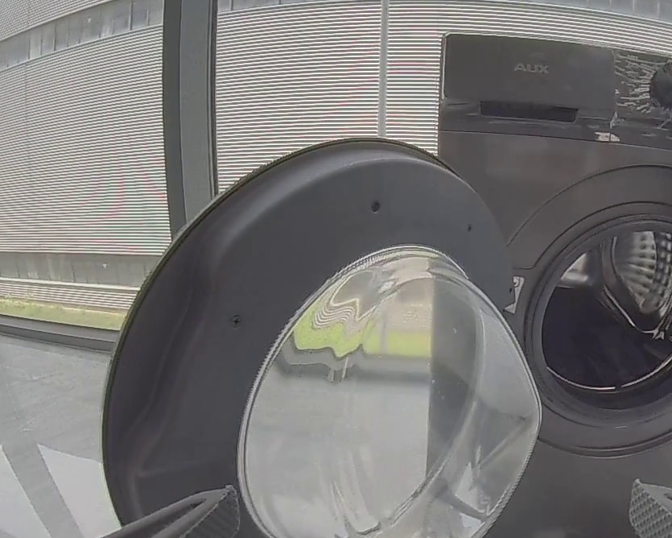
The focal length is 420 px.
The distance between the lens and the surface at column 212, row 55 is 120 centimeters.
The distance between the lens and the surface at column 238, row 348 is 26 centimeters.
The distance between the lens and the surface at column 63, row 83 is 131 centimeters.
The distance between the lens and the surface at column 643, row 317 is 61 centimeters.
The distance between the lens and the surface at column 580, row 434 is 55 centimeters.
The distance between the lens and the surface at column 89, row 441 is 107 centimeters.
